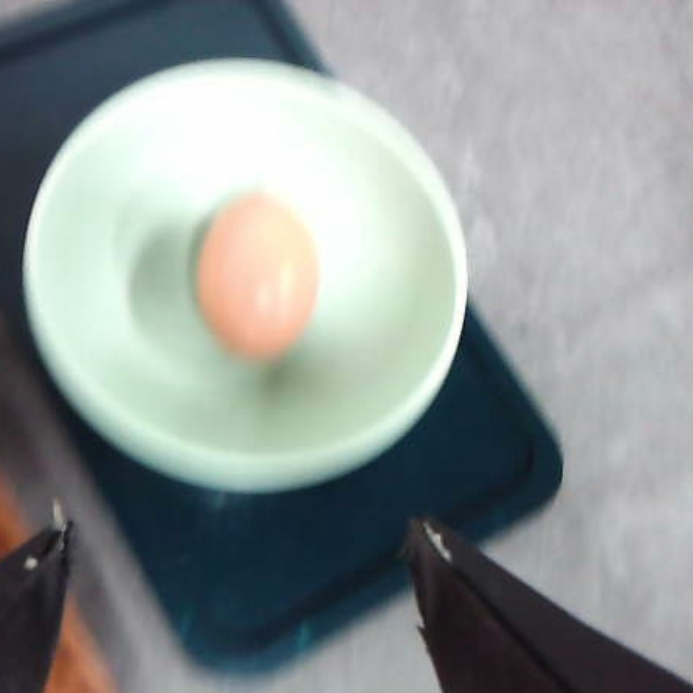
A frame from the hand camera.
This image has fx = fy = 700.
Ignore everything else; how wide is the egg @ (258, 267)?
I'd say 4.7 cm.

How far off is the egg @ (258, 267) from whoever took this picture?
27.5 cm, roughly.

